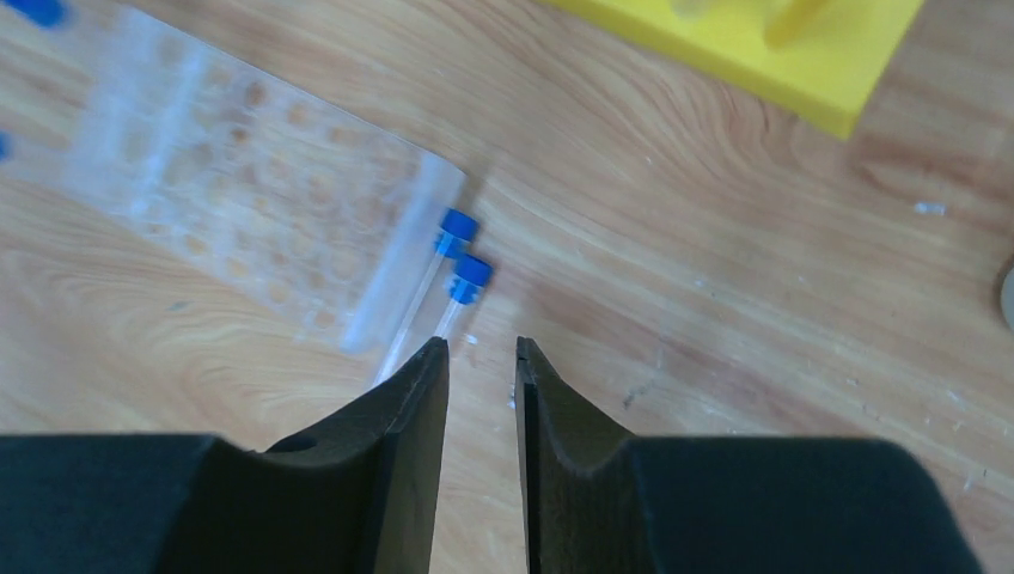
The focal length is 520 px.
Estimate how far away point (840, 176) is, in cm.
18.0
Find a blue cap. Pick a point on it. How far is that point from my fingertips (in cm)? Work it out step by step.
Where the fingertips would meet: at (481, 351), depth ≈ 14.9 cm
Blue cap: at (474, 272), depth ≈ 19.4 cm
Forward = object depth - fingertip depth = 19.4 - 14.9 = 4.5 cm
Right of the fingertips ≈ -0.5 cm
Down from the fingertips ≈ -2.4 cm
Distance = √(forward² + right² + down²) = √(4.5² + (-0.5)² + (-2.4)²) = 5.1 cm
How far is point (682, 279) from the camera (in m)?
0.191
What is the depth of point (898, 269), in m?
0.179
